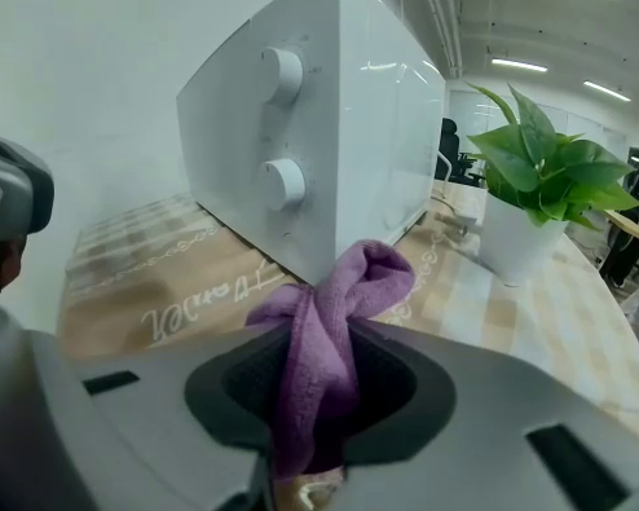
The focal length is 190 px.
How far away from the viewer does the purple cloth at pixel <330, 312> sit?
Approx. 9.7 cm
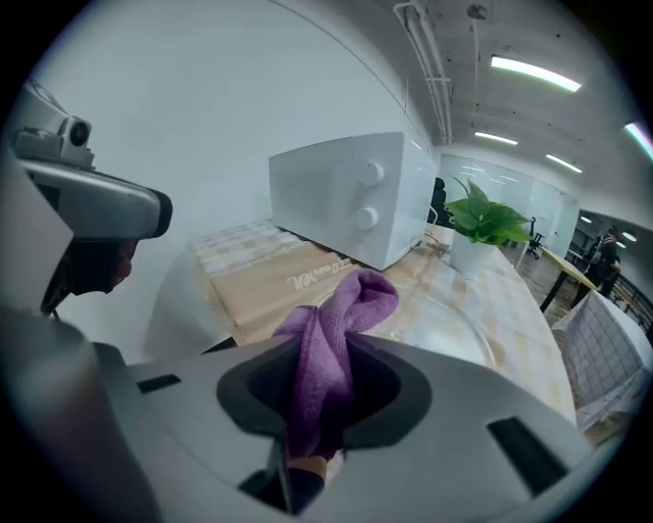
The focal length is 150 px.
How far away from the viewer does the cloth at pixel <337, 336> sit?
Approx. 8.8 cm
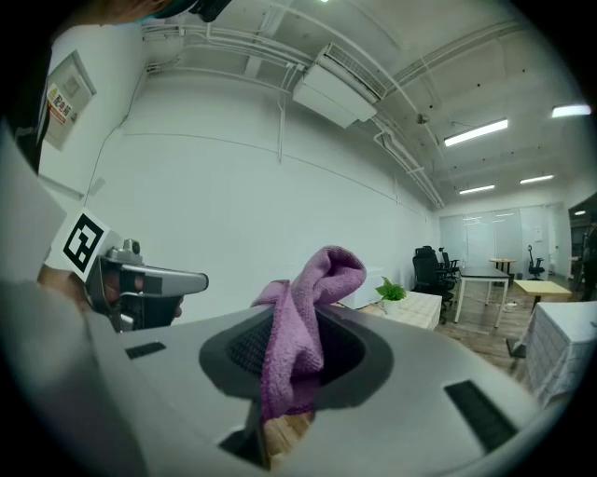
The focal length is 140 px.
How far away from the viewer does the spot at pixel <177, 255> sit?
Approx. 88.2 cm
